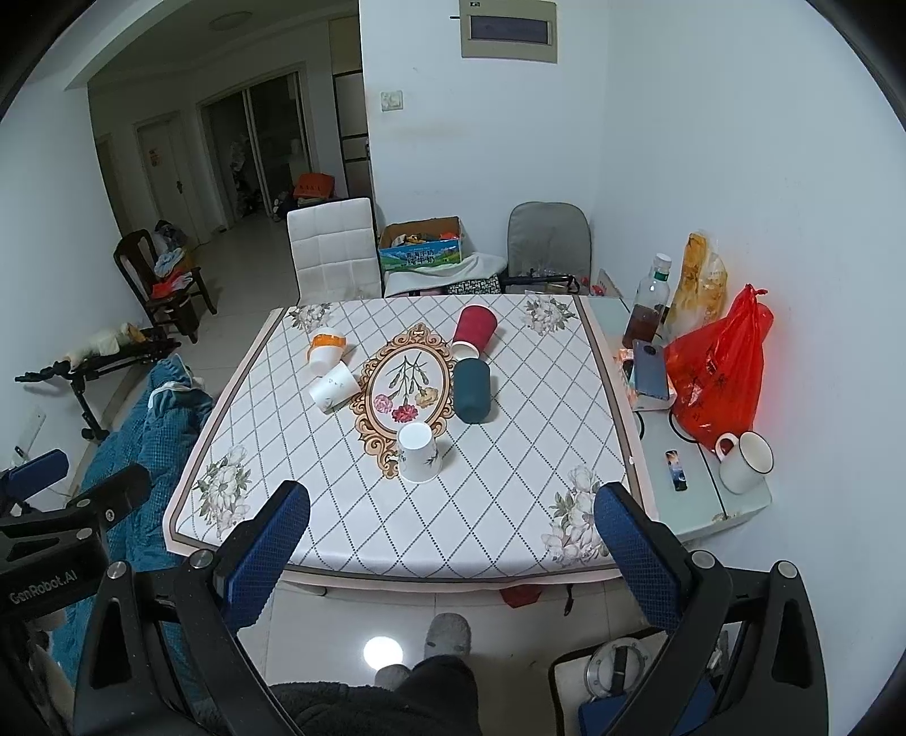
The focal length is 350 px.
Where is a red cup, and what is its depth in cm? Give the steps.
Position in the image: (476, 325)
Edges: (456, 328), (490, 338)
Size in the image = sqrt((490 - 456)**2 + (338 - 328)**2) = 35 px
Physical size ~ 8.0 cm
Distance = focal length * physical size / size in the image = 350 * 8.0 / 35 = 80.0 cm
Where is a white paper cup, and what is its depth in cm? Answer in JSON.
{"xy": [338, 386], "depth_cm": 66.9}
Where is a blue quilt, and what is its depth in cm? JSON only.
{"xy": [158, 435], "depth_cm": 88.5}
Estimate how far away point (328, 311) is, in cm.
92.3
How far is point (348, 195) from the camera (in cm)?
348.4
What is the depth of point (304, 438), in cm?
62.9
